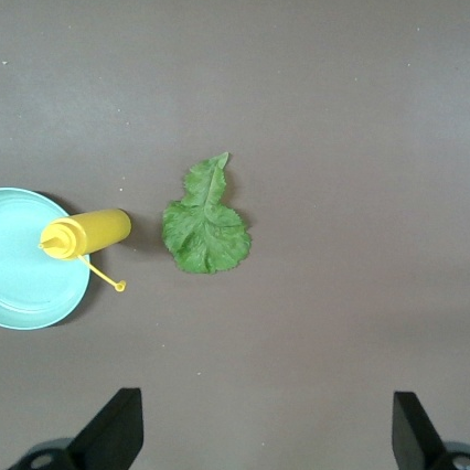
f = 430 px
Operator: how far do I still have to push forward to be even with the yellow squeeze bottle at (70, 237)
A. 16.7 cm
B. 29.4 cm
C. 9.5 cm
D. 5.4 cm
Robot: B.
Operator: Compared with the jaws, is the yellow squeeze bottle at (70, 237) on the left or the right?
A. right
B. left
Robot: B.
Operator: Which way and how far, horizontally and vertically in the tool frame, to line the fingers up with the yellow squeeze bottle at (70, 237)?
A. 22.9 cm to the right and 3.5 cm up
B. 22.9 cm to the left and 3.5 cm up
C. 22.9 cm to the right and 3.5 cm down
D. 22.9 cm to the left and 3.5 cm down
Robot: B.
